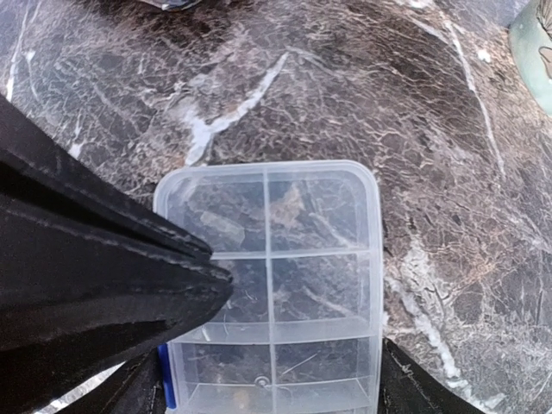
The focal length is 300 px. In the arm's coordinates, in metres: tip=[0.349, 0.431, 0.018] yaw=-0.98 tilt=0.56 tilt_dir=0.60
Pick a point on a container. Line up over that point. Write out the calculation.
Container: pixel (291, 345)
Spot straight below the gripper: (269, 356)
Error right in the picture ≈ 0.008 m
Error up in the picture ≈ 0.004 m
Picture right, in the arm's axes = (cos(yaw), sin(yaw)) = (cos(-0.98), sin(-0.98)) = (0.557, -0.830)
Picture up, in the arm's axes = (-sin(yaw), cos(yaw)) = (0.830, 0.557)
Move = error right × picture right + error up × picture up = 0.008 × (0.557, -0.830) + 0.004 × (0.830, 0.557) = (0.008, -0.004) m
New position = tip + move = (0.349, 0.431) + (0.008, -0.004) = (0.357, 0.427) m
Length of the move = √(0.008² + (-0.004)²) = 0.009 m
Lined up before the move (within 0.02 m)? 0.009 < 0.02, so yes
